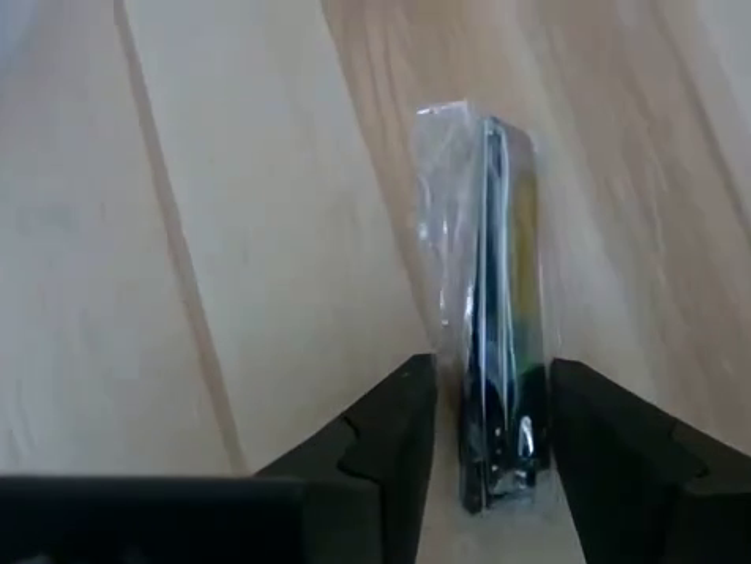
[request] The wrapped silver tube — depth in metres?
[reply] About 0.094 metres
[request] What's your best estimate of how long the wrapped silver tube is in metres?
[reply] About 0.074 metres
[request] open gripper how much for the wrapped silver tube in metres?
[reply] About 0.020 metres
